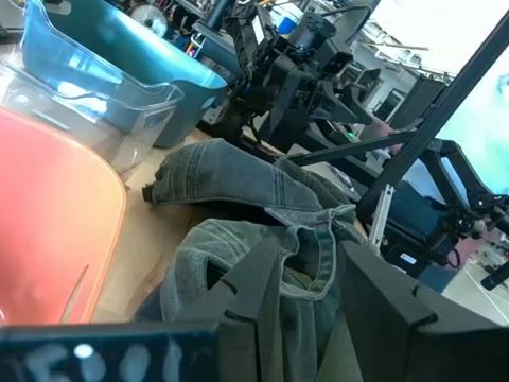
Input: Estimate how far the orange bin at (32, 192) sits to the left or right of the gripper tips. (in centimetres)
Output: left 15.4 cm
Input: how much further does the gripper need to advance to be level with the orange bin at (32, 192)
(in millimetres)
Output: 87 mm
